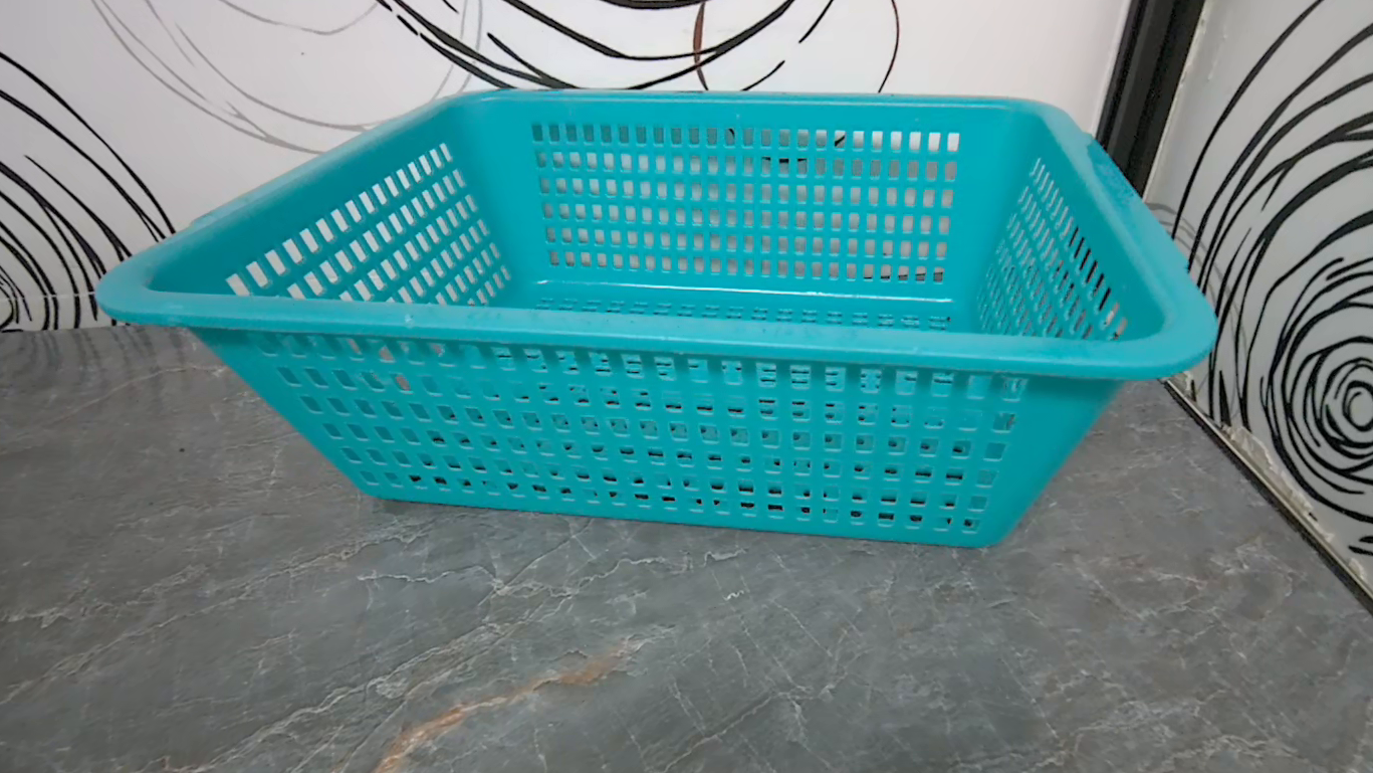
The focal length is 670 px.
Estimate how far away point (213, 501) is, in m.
0.301
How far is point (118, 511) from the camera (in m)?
0.297
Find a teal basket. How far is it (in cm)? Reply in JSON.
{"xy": [449, 278], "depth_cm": 37.5}
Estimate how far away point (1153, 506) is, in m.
0.291
